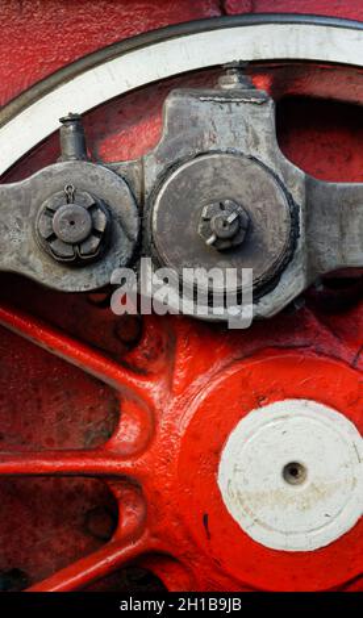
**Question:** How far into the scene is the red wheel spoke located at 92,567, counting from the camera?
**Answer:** 1.94 m

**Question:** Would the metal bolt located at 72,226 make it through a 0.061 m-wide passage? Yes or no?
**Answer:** No

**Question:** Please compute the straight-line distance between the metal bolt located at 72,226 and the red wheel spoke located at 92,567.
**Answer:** 0.49 m

